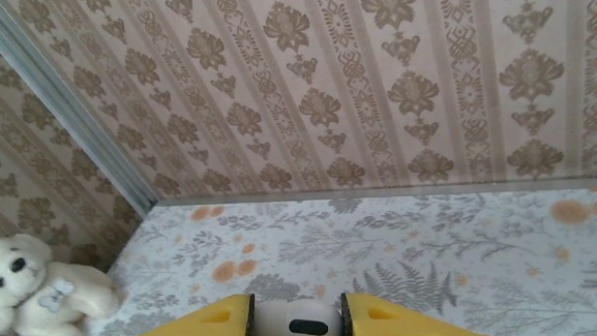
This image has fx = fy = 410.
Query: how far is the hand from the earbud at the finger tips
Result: 0.4in.
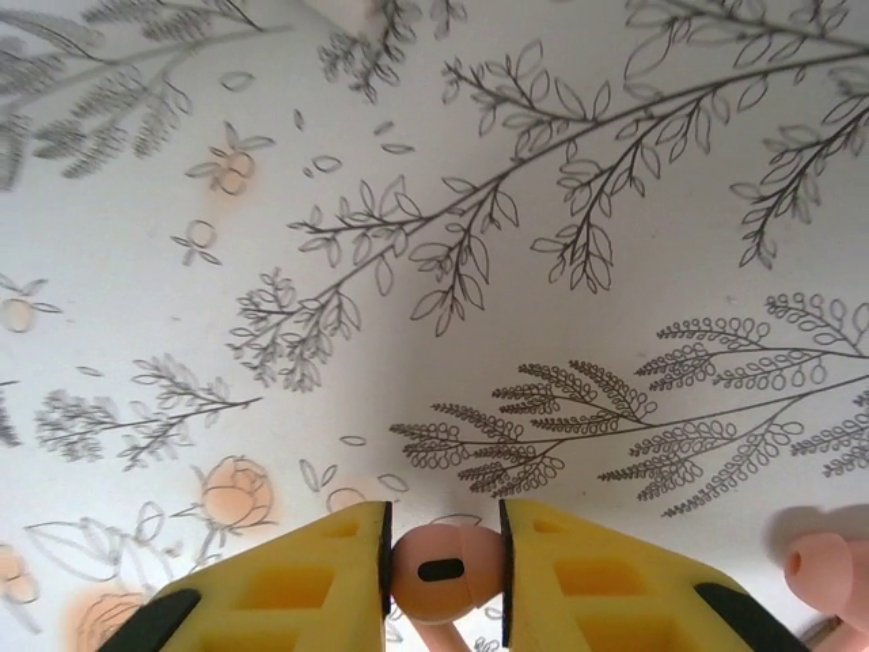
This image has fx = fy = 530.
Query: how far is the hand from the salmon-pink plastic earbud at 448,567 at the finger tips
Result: 0.3in.
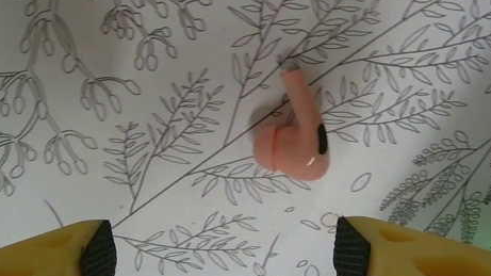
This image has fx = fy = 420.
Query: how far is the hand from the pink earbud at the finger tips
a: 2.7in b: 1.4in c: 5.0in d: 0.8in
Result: b
